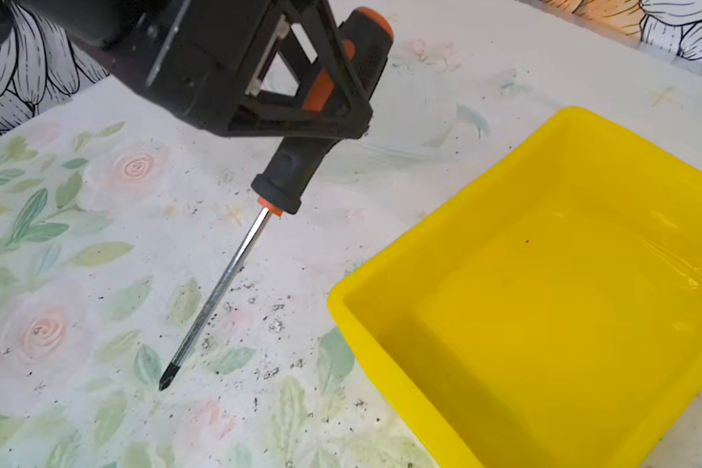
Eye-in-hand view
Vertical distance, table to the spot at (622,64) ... 0.0 centimetres.
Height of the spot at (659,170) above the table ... 7.1 centimetres.
